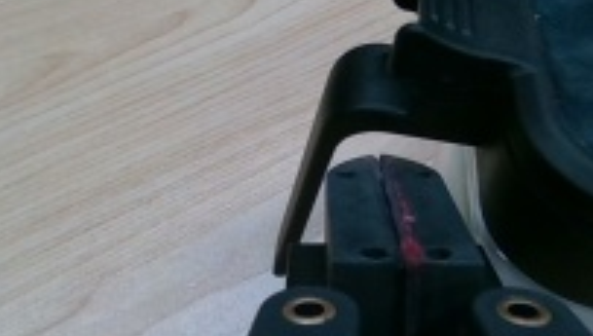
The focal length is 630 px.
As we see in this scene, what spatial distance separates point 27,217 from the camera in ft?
0.564

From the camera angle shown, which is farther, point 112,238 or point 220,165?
point 220,165

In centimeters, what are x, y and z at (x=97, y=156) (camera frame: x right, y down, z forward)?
(-5.9, -0.3, 18.9)

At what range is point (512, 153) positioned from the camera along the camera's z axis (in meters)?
0.091

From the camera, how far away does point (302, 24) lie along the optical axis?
0.244 m

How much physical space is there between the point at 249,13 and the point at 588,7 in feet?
0.556

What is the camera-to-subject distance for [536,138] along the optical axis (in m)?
0.087

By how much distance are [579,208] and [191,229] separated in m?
0.114

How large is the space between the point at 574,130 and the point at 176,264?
0.357ft

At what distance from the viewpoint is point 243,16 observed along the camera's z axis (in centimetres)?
24.5

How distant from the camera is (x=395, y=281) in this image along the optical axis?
0.260ft

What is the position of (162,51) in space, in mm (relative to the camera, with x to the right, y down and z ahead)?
(-48, -41, 226)

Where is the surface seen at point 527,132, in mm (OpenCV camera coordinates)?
(33, -5, 88)

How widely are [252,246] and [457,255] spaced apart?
98mm

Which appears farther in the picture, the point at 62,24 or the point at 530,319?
the point at 62,24

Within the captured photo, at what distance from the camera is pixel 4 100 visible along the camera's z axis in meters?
0.203

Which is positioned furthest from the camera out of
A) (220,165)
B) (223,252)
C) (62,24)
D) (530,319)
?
(62,24)

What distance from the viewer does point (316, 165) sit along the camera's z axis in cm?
9.8

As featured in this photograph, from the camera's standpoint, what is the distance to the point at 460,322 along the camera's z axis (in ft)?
0.254

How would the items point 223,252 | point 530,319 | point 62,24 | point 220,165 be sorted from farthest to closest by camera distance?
point 62,24, point 220,165, point 223,252, point 530,319

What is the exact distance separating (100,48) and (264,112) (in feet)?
0.213

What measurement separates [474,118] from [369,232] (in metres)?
0.027

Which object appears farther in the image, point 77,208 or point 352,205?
point 77,208
